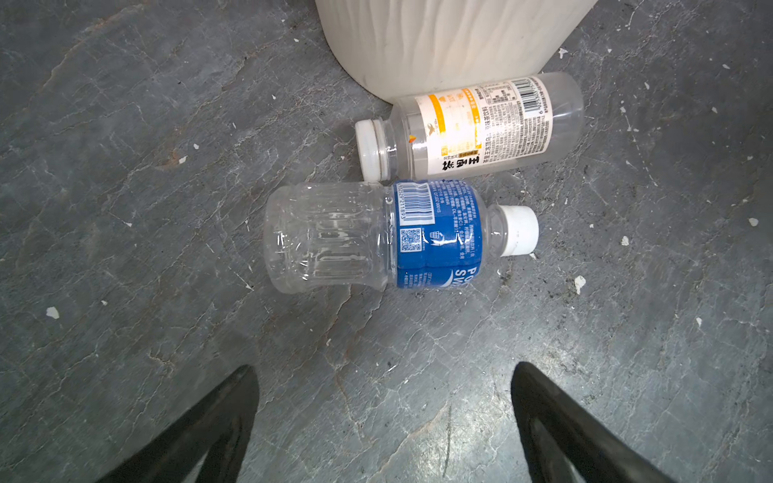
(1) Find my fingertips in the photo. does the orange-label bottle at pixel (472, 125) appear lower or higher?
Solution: In the photo, the orange-label bottle at pixel (472, 125) appears higher than the fingertips.
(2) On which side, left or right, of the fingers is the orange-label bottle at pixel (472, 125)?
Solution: Hmm, right.
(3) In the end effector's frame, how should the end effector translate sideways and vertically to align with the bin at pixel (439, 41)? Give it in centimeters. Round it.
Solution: Move the gripper 3 cm to the right and 11 cm up.
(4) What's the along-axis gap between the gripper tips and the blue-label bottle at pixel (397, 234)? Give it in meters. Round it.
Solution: Around 0.07 m forward.
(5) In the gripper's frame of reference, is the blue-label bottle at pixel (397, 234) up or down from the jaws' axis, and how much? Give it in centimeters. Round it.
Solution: Move the gripper 2 cm up.
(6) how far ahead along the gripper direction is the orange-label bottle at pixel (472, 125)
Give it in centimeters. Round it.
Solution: Roughly 11 cm.
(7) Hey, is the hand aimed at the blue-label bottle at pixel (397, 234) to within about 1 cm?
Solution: no
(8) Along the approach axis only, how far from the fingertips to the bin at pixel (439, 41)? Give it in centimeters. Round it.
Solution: I'd say 13 cm.
